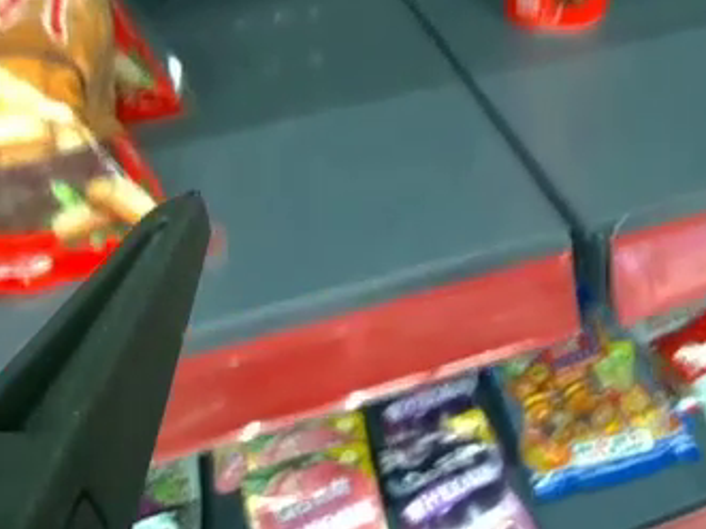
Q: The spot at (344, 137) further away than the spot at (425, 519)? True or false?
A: False
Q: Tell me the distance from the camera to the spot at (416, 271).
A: 288 millimetres
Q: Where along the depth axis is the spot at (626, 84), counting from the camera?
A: 368 millimetres
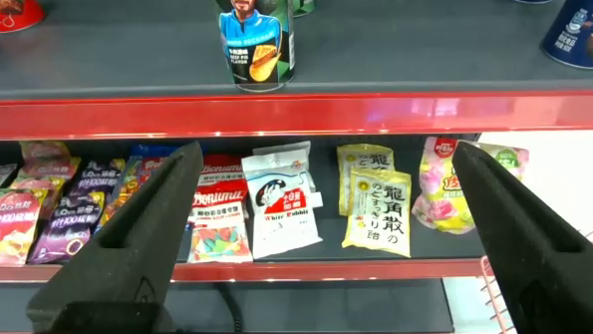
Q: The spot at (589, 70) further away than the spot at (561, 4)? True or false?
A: False
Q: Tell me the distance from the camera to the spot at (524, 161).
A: 553 millimetres
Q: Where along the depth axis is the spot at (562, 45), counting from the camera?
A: 325 millimetres
